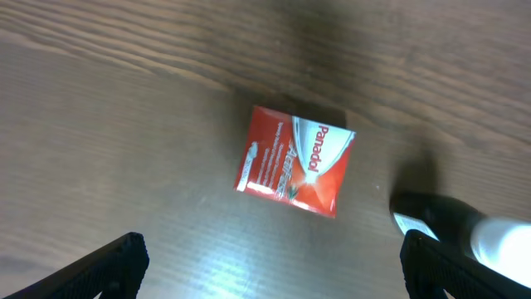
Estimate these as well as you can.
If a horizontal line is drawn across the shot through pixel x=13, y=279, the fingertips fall above it.
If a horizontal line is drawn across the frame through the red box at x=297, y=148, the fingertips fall below it.
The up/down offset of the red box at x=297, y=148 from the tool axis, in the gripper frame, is 2.1 centimeters down.
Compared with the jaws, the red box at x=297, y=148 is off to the right.
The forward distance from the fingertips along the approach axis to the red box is 12.3 centimeters.
